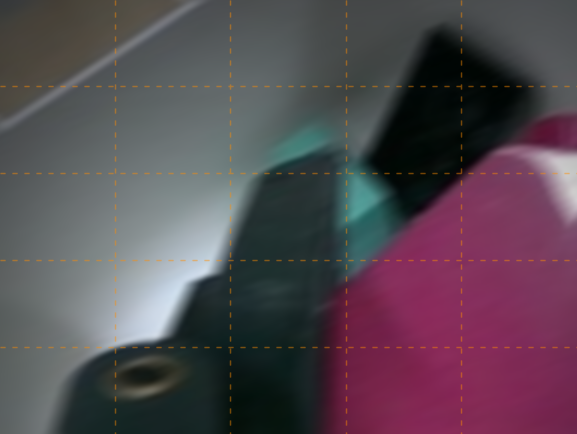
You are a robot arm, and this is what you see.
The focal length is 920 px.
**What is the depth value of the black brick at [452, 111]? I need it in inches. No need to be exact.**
Estimated at 9 inches.

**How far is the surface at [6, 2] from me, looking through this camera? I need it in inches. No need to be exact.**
About 7 inches from the camera.

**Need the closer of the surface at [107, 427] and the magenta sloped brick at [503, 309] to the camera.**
It's the surface at [107, 427].

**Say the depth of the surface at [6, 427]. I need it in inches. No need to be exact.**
The depth is 10 inches.

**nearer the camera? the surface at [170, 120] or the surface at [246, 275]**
The surface at [246, 275] is closest.

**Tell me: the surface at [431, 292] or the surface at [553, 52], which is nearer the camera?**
The surface at [431, 292] is nearer the lens.

